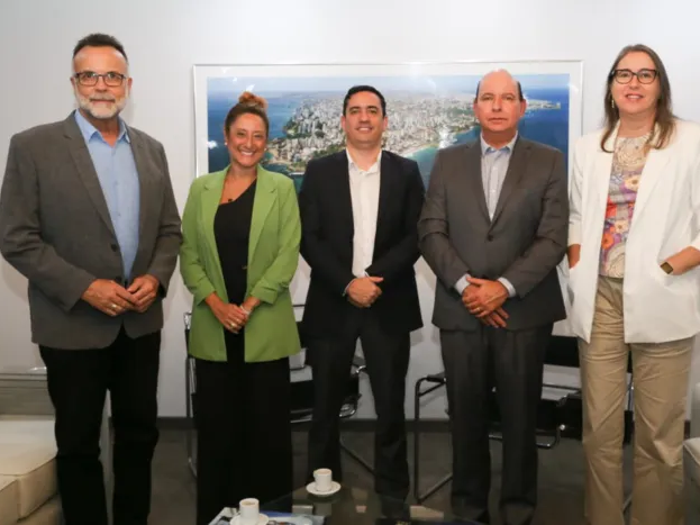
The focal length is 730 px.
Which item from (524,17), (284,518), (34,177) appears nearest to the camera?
(284,518)

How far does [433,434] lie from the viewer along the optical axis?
4.34m

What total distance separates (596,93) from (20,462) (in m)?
3.40

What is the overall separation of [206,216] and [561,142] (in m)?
2.27

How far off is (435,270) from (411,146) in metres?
1.68

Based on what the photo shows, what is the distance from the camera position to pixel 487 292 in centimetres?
259

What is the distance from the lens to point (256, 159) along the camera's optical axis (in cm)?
285

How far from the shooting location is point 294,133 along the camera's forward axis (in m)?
4.26

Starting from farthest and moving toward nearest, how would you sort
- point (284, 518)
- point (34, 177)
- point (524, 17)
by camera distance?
point (524, 17) > point (34, 177) > point (284, 518)

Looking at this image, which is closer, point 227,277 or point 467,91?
point 227,277

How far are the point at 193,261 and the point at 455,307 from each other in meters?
1.02

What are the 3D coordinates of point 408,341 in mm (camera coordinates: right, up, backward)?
(239, -321, -2981)

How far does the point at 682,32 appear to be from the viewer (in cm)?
405

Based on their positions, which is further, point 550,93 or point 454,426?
point 550,93

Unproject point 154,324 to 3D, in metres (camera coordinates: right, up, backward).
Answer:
(-0.72, -0.23, -2.70)

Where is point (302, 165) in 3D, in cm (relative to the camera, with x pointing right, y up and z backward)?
(-28, 57, -429)

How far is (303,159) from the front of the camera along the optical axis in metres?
4.28

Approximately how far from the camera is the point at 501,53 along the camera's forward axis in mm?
4147

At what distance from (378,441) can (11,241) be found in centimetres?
157

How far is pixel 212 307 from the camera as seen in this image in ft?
9.02

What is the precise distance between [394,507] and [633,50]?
176 centimetres

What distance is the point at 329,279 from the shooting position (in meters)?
2.86

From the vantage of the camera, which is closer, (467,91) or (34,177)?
(34,177)
